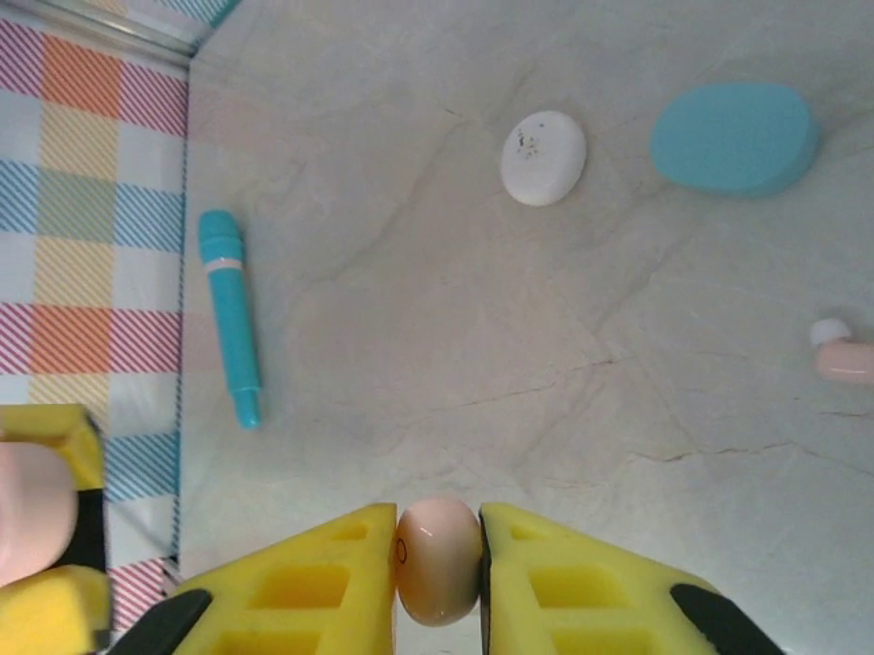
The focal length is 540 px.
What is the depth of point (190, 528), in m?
0.680
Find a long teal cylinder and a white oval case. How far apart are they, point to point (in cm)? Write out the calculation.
Long teal cylinder: pixel (230, 314), depth ~ 54.5 cm
White oval case: pixel (545, 156), depth ~ 27.5 cm
Difference in the image plane ~ 27.3 cm
Depth difference = 54.5 - 27.5 = 27.0 cm
Total distance = sqrt(difference in the image plane**2 + depth difference**2) = sqrt(27.3**2 + 27.0**2) = 38.4 cm
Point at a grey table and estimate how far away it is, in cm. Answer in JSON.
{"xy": [519, 343], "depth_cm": 30.9}
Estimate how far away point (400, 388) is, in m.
0.385
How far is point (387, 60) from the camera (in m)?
0.412
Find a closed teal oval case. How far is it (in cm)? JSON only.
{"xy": [734, 137], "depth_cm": 20.6}
